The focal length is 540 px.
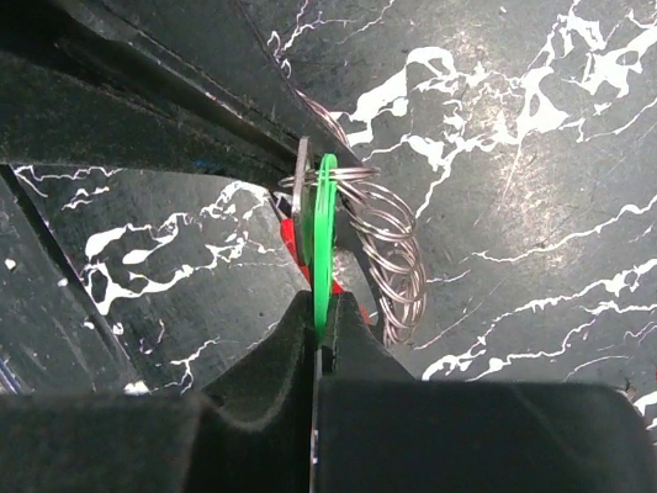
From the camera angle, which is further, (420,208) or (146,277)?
(146,277)

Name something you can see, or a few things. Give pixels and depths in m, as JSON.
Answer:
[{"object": "coil", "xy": [391, 259], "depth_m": 0.164}, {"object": "green-headed key", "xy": [324, 234], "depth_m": 0.105}]

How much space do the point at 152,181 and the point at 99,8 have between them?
19.7cm

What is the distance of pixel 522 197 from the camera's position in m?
0.24

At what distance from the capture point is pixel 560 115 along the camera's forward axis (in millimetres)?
230

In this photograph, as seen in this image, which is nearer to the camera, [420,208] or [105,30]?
[105,30]

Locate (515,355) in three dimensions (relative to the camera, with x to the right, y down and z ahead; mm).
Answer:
(93, 54, 262)

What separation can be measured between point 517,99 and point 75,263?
231 mm

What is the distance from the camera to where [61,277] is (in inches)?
11.26

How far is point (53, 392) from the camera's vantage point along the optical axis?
30.5 centimetres

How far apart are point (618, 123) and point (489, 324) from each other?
0.11 m

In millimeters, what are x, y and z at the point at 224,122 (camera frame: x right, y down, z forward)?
(-20, -24, 106)

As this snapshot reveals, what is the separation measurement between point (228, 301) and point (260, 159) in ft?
0.56

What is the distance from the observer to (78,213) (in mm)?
273

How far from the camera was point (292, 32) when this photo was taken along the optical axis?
0.24 meters

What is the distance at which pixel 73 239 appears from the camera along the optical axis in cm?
27.7

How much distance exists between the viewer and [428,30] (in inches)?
9.00

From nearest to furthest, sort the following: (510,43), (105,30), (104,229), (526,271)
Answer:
1. (105,30)
2. (510,43)
3. (526,271)
4. (104,229)
